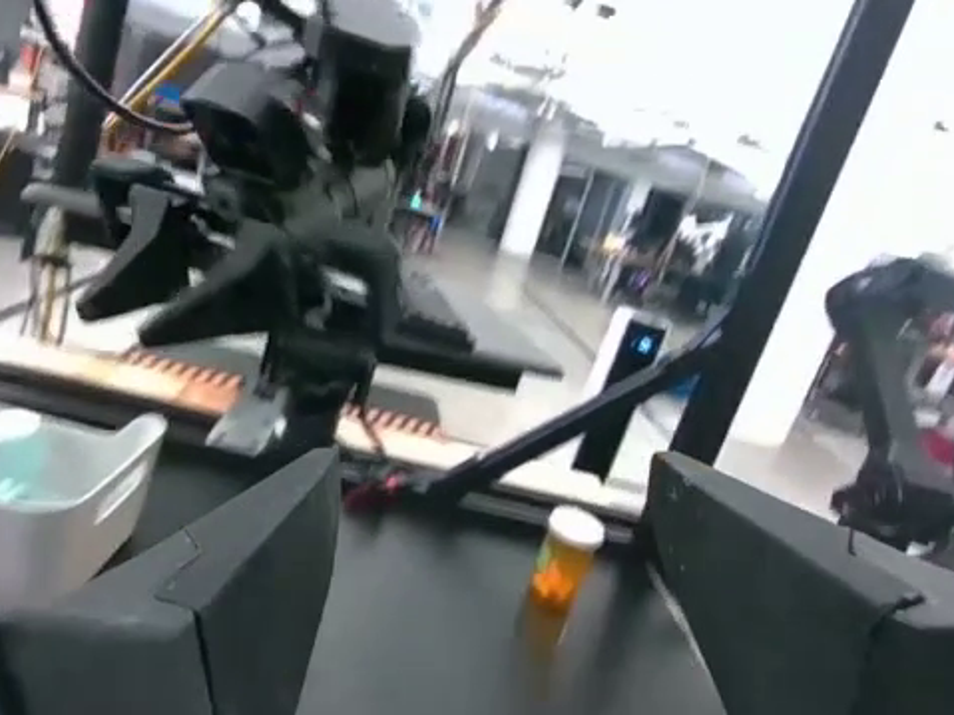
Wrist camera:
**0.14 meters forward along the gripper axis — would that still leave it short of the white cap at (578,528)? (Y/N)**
Y

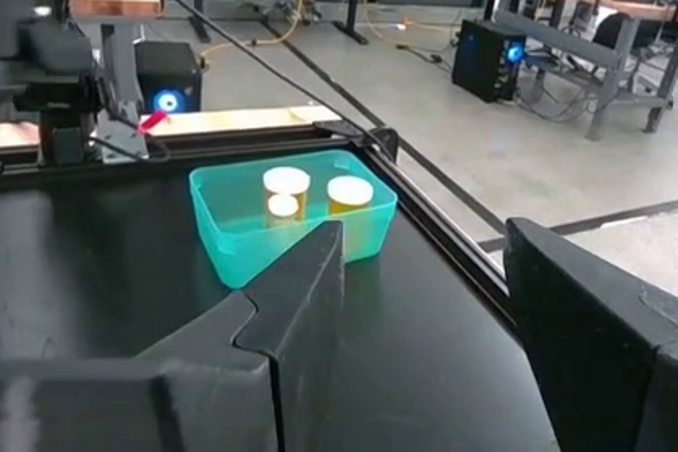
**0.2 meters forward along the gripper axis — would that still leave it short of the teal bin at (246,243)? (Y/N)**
Y

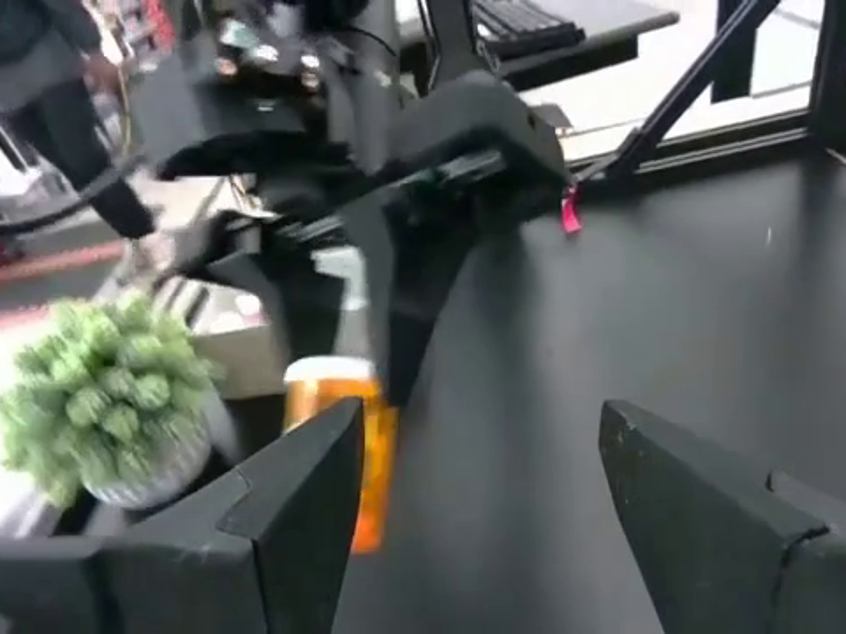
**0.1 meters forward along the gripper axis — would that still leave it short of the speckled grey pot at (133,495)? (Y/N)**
Y

